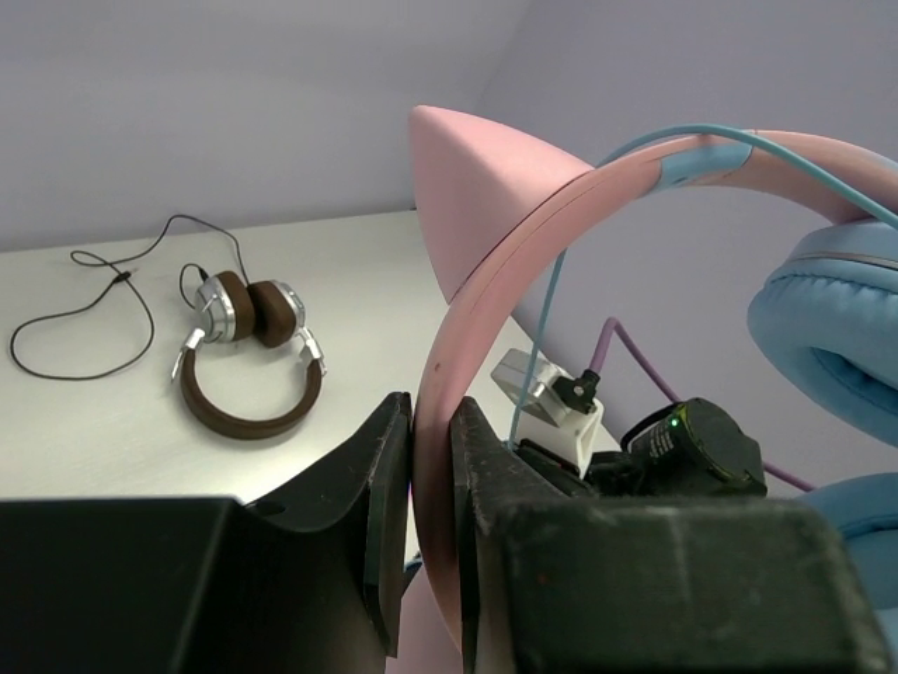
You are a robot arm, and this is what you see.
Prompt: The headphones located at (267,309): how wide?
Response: Close to 15.0cm.

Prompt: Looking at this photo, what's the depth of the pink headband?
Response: It's roughly 12.5cm from the lens.

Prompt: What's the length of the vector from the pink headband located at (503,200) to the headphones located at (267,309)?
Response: Around 54.7cm.

